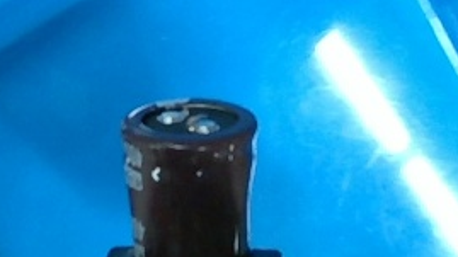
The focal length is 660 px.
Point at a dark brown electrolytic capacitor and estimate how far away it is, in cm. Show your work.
Pixel: (189, 225)
Endpoints: (133, 249), (247, 249)
Span in pixels = 247 - 133 = 114 px
Physical span ≈ 2.5 cm
Depth = focal length × physical span / span in pixels = 660 × 2.5 / 114 = 14.5 cm
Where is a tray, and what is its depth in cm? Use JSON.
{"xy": [400, 72], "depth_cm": 20.4}
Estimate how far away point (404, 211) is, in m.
0.213
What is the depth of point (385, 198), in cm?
21.2
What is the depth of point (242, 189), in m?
0.142
